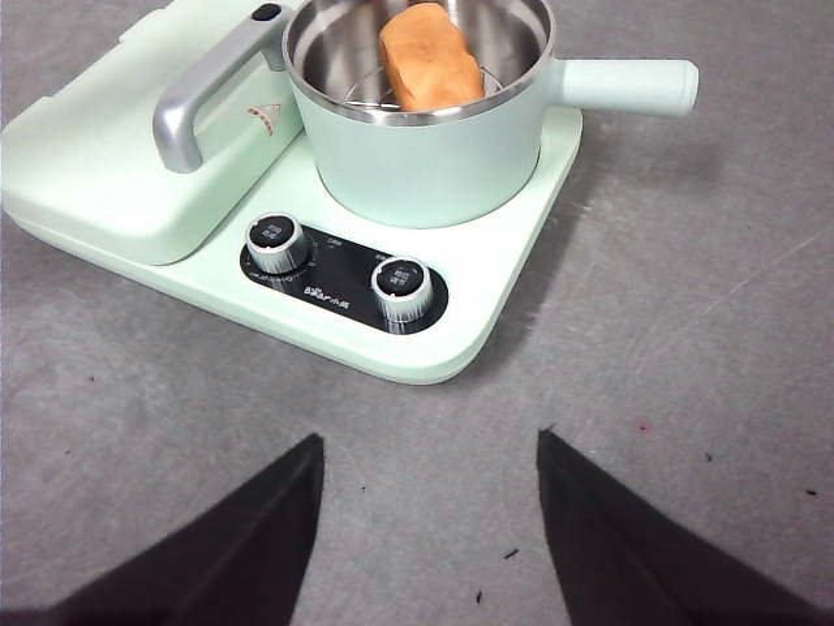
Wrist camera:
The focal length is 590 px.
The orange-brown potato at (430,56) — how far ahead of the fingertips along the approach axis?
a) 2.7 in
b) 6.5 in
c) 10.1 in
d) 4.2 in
c
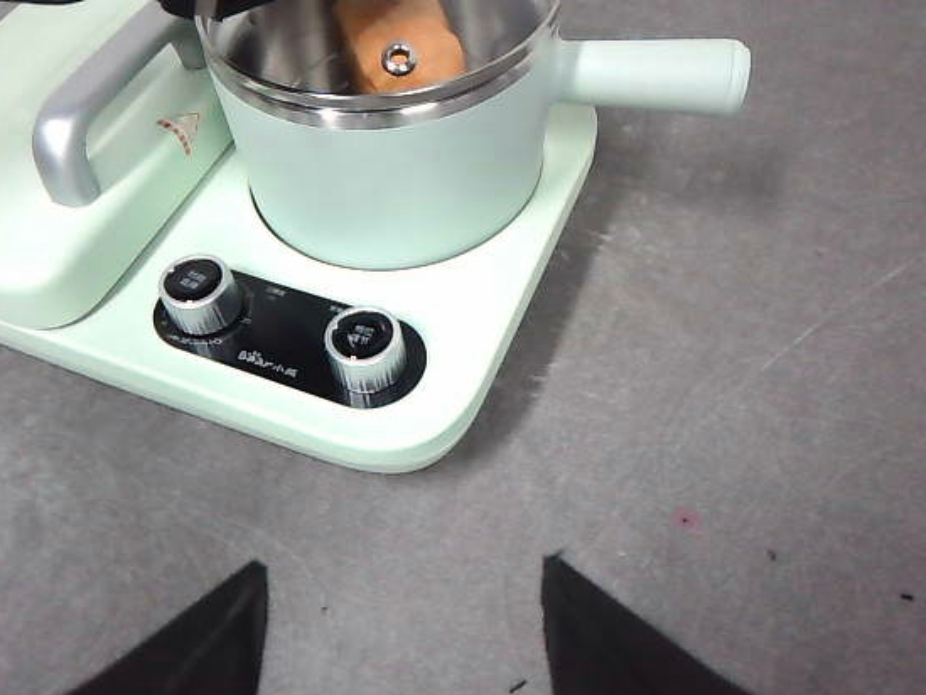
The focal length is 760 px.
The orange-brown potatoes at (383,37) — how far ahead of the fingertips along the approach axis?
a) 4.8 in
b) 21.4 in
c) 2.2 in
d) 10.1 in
d
